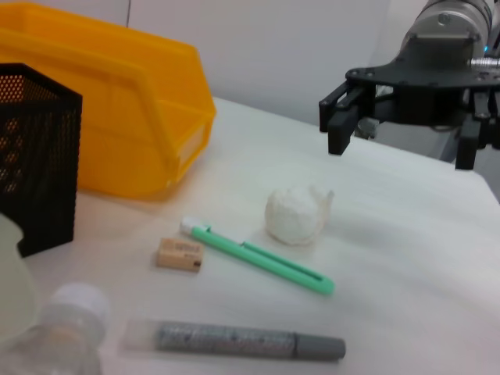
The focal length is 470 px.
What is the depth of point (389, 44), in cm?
229.0
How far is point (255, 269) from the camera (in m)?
0.362
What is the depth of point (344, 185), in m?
0.560
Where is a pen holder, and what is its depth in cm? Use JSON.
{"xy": [41, 111], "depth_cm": 27.8}
